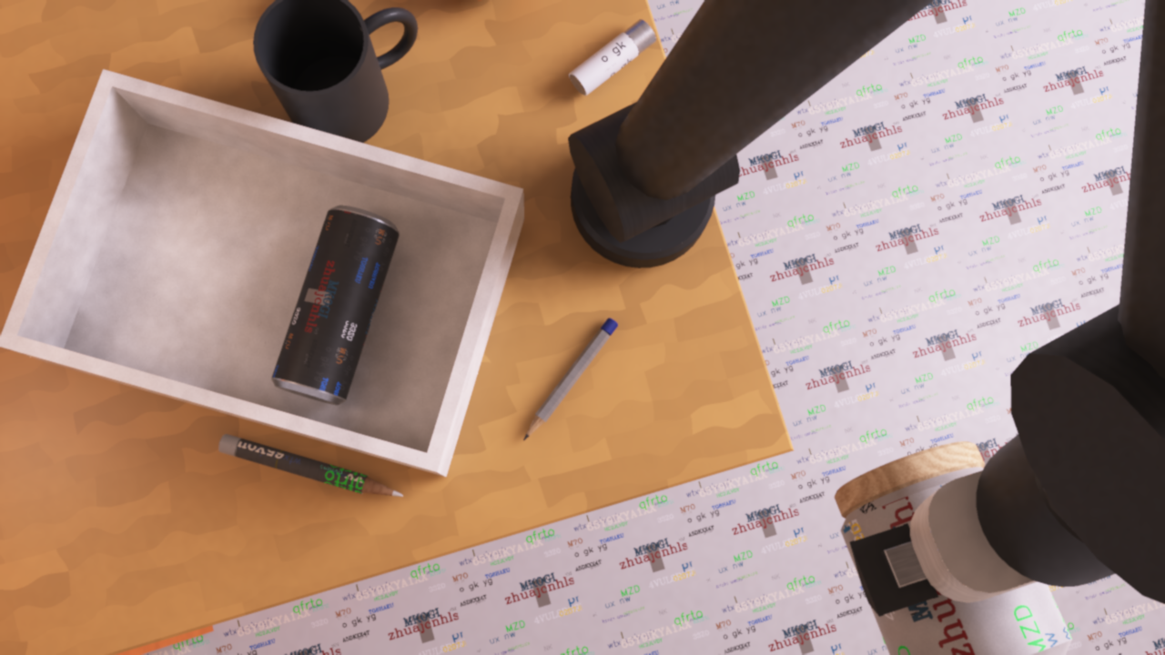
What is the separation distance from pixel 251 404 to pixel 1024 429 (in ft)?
1.730

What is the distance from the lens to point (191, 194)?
83.3 centimetres

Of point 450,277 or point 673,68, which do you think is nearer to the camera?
point 673,68

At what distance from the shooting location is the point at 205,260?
82.5 cm

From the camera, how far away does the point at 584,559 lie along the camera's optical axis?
1692mm

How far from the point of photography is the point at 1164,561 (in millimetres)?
303

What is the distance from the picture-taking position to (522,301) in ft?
2.730

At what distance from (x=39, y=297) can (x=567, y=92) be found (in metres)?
0.402

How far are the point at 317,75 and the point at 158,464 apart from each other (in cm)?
31.0

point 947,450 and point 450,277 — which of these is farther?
point 450,277

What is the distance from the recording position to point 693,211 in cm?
81.3

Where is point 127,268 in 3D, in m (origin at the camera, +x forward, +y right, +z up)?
(0.821, -0.332, 0.043)

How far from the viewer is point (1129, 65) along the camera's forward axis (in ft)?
6.129

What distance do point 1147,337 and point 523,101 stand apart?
63.1cm

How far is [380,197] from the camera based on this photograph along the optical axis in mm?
838

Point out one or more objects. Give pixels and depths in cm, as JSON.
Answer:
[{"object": "marker", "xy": [302, 466], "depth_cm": 79.1}, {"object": "mug", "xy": [327, 57], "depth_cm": 85.4}]

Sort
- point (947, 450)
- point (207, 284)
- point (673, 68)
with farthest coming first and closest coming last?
point (207, 284)
point (947, 450)
point (673, 68)

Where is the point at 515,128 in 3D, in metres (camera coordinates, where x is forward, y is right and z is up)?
(0.855, -0.051, 0.151)
